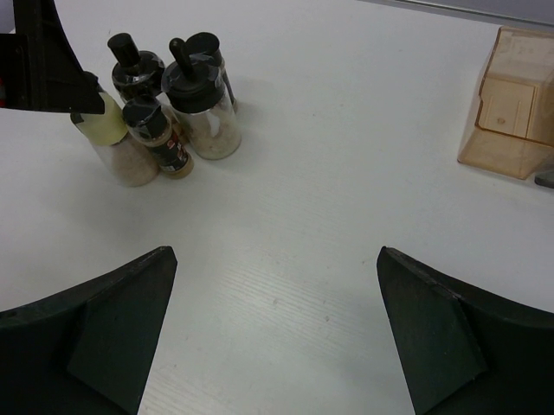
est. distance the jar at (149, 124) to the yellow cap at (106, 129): 46mm
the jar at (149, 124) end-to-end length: 108mm
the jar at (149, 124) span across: 33mm
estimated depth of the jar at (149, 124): 335mm
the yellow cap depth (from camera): 342mm
